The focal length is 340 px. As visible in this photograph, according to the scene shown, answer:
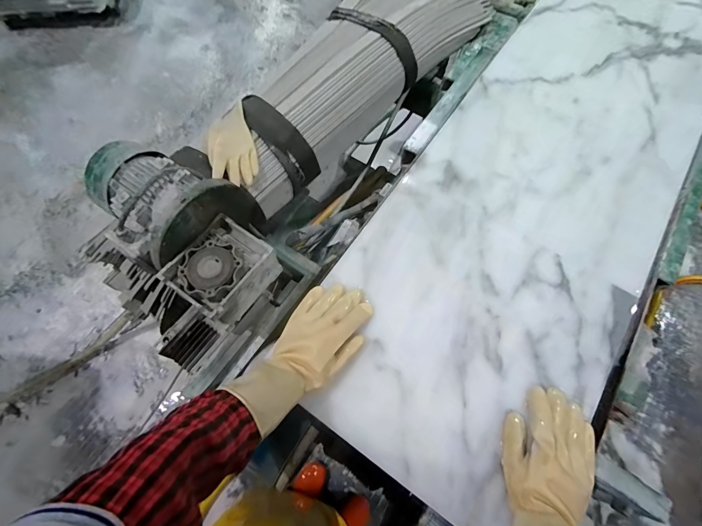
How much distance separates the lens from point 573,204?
2.082ft

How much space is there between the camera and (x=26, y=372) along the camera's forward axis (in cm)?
120.6

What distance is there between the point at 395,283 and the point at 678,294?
4.727 ft

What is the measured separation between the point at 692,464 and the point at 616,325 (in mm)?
1063

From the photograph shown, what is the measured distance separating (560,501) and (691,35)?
1086 millimetres

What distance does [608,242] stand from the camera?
1.997 ft

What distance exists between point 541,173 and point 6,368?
176.4 centimetres

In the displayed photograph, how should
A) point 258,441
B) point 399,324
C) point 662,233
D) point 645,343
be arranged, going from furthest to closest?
point 645,343 > point 662,233 > point 399,324 > point 258,441

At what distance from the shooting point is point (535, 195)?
64.7 cm

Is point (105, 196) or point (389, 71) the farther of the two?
point (389, 71)

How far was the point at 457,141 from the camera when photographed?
699 millimetres

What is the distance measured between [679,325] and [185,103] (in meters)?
2.392

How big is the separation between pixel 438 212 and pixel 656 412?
1254 millimetres

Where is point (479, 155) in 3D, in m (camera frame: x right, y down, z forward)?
(0.260, -0.218, 0.685)

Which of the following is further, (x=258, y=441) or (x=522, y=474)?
(x=522, y=474)

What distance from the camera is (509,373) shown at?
1.719 ft

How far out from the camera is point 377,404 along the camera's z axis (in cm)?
51.4

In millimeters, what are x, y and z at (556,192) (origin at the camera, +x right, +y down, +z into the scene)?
(390, -135, 647)

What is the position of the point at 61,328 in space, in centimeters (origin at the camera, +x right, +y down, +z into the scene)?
(-108.0, 24.3, 126.6)

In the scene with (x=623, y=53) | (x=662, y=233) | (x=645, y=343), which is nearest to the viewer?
(x=662, y=233)

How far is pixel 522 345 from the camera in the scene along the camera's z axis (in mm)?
541

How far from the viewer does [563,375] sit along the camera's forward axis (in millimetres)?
521

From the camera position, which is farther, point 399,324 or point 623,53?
point 623,53
